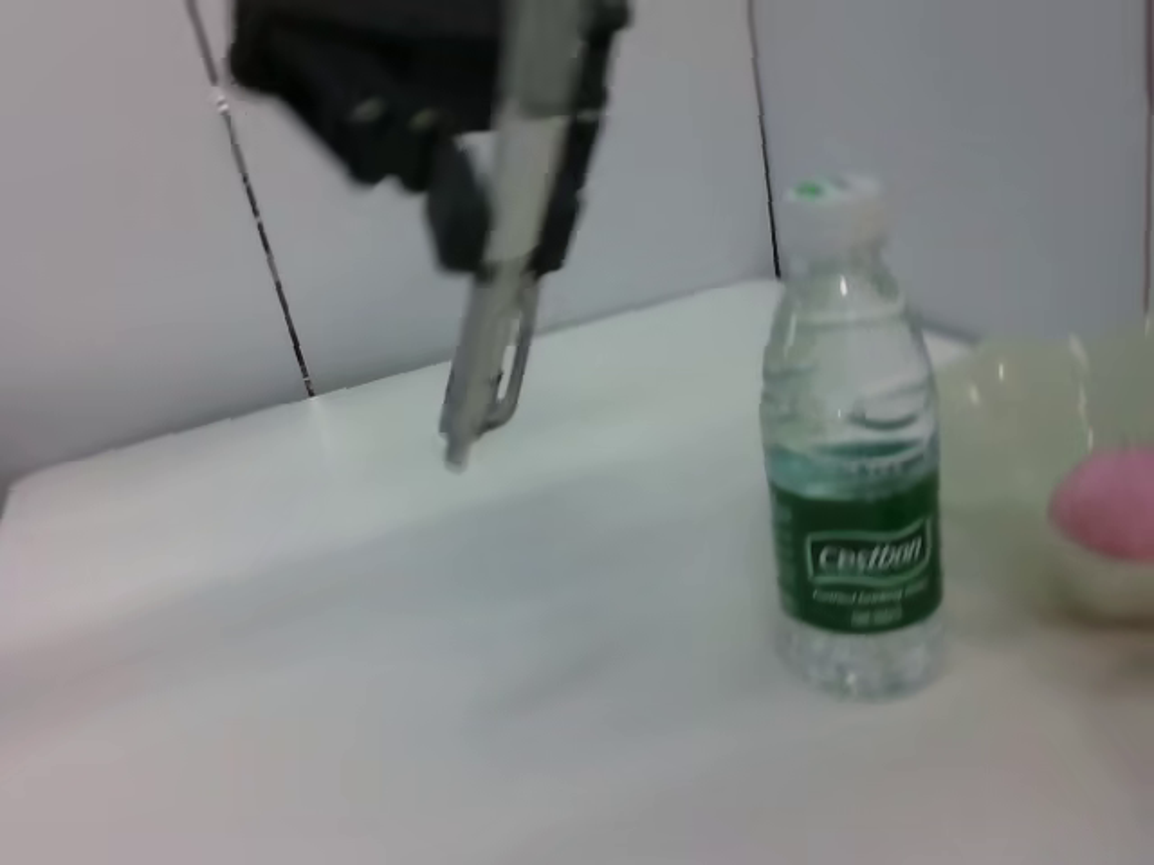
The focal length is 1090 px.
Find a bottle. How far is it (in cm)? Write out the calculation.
Pixel: (851, 397)
Opposite edges: (839, 179), (861, 697)
Apparent size = sqrt((861 - 839)^2 + (697 - 179)^2) = 518 px
Physical size: about 18.0 cm
Depth = focal length * physical size / apparent size = 1090 * 18.0 / 518 = 37.9 cm
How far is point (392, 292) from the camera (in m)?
0.820
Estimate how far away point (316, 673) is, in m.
0.464
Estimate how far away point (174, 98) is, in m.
0.721
